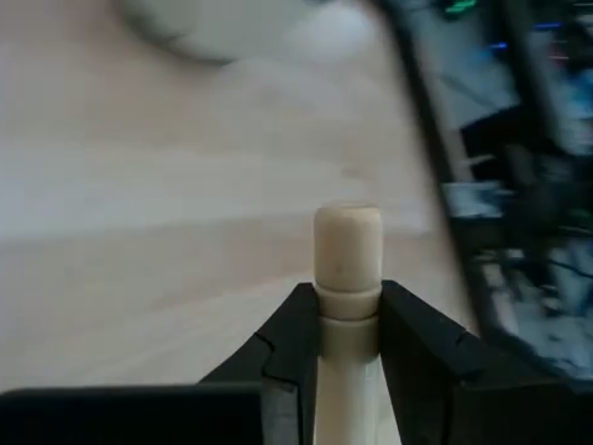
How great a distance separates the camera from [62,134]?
0.676ft

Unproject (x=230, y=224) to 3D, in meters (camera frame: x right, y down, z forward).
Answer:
(-0.045, 0.001, 0.275)

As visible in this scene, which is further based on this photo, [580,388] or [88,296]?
[88,296]

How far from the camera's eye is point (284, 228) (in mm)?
316

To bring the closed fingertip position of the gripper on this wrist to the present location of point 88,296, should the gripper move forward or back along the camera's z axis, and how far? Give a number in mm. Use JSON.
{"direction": "forward", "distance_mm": 87}

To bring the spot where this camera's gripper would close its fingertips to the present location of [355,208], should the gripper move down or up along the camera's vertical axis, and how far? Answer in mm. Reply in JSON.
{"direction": "up", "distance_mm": 24}

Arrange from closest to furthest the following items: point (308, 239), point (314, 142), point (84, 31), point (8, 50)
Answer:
point (8, 50)
point (84, 31)
point (308, 239)
point (314, 142)

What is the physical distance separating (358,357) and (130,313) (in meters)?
0.152

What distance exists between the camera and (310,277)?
1.063 feet

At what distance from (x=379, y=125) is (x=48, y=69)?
0.369 meters

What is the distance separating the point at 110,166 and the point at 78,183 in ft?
0.069

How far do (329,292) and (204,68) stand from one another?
247mm

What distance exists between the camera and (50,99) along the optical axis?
20.6 centimetres

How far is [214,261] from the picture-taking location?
0.844 ft

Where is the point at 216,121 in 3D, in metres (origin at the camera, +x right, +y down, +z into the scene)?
(-0.057, -0.072, 0.289)

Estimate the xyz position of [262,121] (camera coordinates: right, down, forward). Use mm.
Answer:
(-28, -82, 328)

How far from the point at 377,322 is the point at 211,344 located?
17.0 centimetres

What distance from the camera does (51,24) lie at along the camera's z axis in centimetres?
21.7

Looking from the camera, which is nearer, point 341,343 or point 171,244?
point 341,343

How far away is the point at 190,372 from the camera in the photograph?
225mm

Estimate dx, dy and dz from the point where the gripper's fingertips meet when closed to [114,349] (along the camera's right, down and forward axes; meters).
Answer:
(-0.103, 0.043, 0.089)

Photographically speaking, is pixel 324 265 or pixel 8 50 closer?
pixel 324 265

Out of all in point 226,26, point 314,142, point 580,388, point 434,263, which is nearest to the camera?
point 580,388

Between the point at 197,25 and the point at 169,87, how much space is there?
43 millimetres

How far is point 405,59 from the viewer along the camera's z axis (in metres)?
0.598

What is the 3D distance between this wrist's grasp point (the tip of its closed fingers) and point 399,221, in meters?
0.376

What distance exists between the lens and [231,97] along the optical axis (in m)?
0.309
